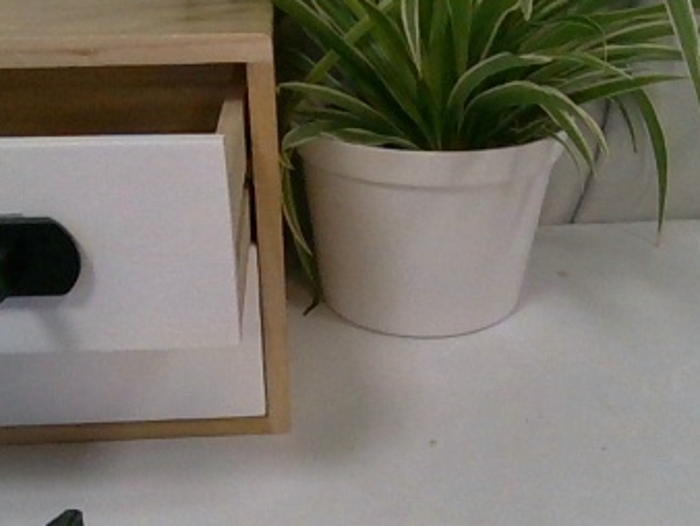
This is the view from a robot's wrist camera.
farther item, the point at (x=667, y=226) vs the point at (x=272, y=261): The point at (x=667, y=226).
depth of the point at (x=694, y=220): 28.0 inches.
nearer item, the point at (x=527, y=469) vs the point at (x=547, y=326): The point at (x=527, y=469).
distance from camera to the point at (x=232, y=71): 14.6 inches.
